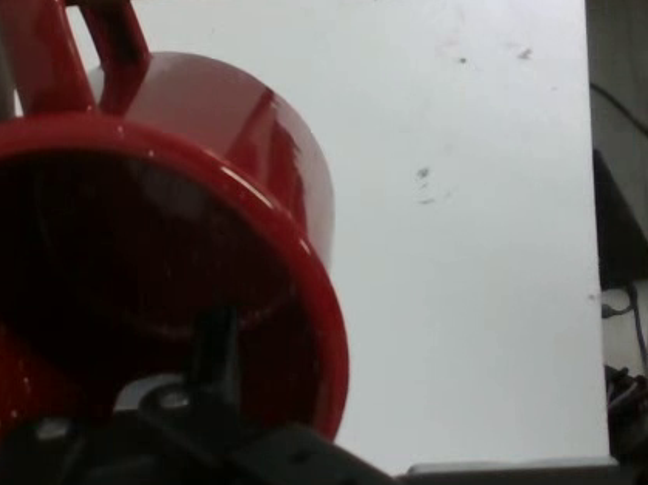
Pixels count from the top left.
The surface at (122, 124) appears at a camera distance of 161 mm.
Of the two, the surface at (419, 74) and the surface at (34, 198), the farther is the surface at (419, 74).
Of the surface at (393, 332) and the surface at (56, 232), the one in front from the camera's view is the surface at (56, 232).
